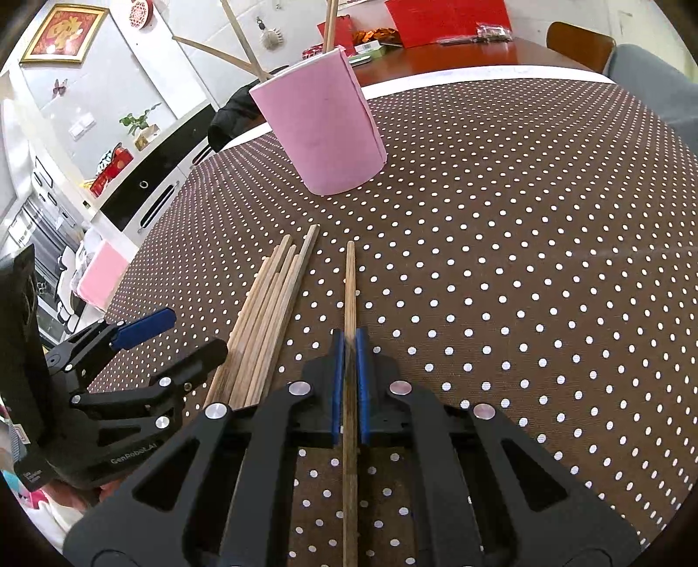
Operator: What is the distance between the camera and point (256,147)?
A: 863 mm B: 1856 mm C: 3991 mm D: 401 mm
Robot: D
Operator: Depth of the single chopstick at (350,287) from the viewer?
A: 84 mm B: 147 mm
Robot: B
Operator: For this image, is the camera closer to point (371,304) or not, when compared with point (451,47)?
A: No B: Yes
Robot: B
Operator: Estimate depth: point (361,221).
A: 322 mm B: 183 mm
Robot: B
